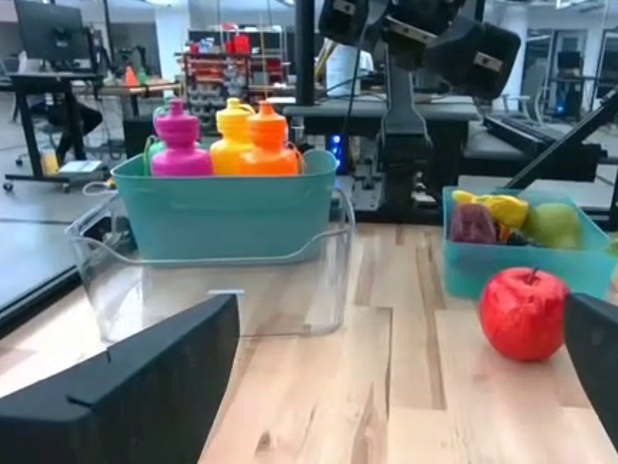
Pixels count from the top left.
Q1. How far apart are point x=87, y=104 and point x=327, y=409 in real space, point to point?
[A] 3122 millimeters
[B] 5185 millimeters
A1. B

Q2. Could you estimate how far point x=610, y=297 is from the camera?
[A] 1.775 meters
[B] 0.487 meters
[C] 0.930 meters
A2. B

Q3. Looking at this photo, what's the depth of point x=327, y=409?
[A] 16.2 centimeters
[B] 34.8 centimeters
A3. B

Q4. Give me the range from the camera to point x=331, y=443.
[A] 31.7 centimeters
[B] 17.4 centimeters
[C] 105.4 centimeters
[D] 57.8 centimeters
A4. A

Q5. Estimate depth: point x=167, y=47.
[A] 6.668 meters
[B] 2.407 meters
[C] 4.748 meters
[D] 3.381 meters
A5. C

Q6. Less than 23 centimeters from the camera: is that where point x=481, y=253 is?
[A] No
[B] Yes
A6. A

